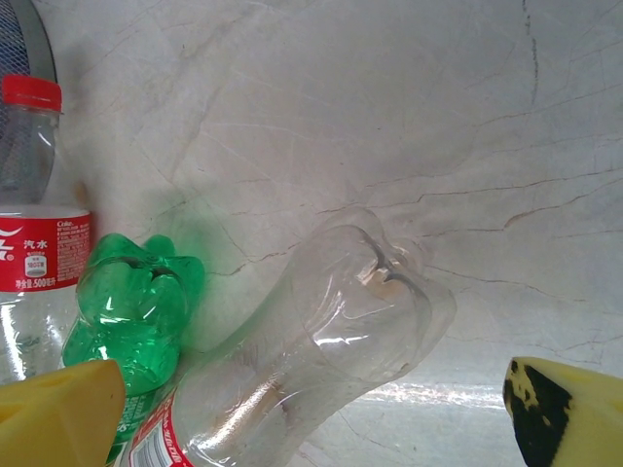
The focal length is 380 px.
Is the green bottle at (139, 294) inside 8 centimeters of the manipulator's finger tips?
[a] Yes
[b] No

b

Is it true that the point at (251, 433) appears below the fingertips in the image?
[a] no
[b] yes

b

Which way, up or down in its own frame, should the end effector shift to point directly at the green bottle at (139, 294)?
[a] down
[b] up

a

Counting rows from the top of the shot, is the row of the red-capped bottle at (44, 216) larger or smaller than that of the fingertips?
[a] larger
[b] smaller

b

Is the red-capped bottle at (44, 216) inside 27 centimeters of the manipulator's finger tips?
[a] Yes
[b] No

a

